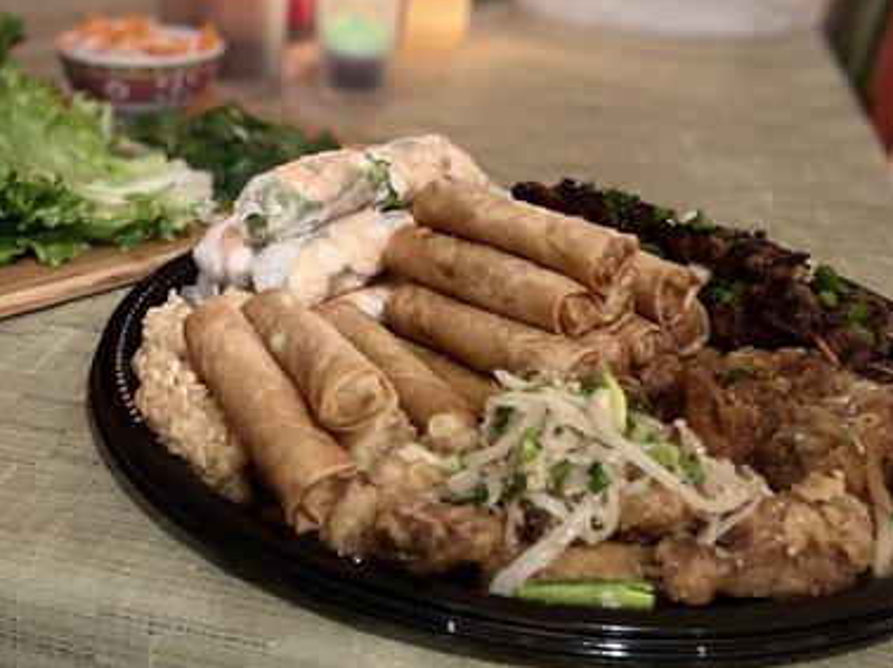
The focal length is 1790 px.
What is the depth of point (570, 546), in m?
0.687
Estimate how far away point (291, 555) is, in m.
0.671
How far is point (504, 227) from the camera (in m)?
0.841
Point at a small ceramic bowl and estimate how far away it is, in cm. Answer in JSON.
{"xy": [142, 74], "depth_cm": 126.2}
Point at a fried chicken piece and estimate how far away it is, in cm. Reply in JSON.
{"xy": [773, 553], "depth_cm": 67.8}
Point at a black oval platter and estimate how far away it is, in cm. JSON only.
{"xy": [594, 631], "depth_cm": 64.1}
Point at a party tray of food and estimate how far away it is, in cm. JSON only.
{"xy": [558, 421], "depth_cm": 71.7}
